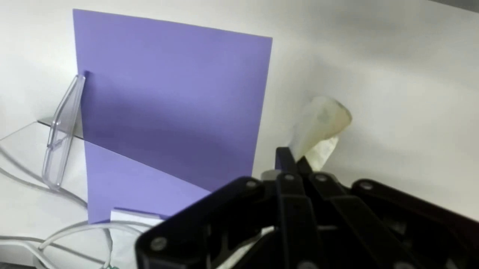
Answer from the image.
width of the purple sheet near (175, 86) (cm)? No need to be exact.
~25 cm
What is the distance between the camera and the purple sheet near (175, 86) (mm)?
~387 mm
